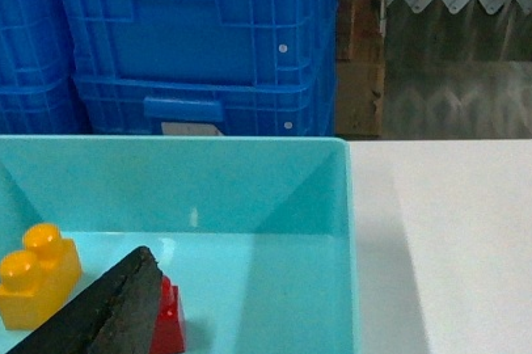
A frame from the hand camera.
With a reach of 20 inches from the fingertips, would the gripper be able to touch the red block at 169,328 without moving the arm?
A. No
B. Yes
B
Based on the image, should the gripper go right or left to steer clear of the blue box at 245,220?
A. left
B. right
B
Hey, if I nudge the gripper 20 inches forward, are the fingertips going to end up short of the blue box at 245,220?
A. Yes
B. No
B
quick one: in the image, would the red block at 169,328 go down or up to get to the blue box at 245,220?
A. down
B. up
B
